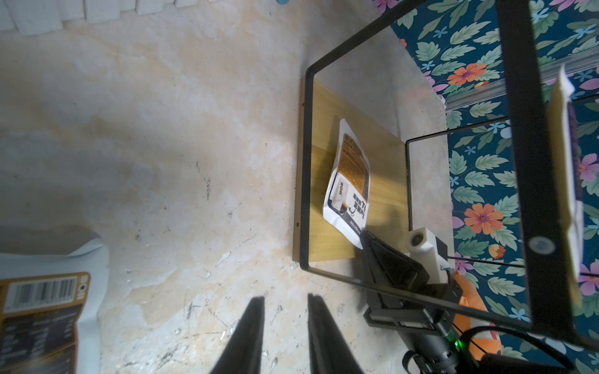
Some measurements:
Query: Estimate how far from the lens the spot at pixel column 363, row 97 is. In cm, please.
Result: Roughly 35.0 cm from the viewpoint.
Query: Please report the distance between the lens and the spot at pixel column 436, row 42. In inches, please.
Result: 20.3 in, roughly.
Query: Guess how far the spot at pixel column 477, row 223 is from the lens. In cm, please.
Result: Roughly 65.8 cm.
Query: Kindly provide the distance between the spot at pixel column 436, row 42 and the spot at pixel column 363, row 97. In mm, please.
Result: roughly 350 mm
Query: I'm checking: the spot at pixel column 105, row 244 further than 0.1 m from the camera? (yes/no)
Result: Yes
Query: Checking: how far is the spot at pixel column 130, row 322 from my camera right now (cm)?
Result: Around 13.2 cm.
